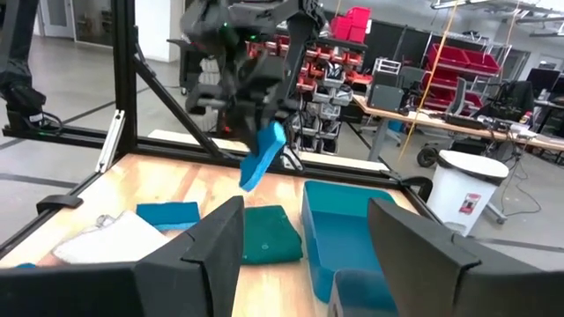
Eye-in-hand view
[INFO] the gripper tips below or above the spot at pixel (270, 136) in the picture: below
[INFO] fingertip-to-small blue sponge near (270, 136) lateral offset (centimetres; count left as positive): 2.8
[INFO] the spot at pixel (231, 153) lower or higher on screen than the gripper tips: higher
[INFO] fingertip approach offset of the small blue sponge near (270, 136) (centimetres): 29.1
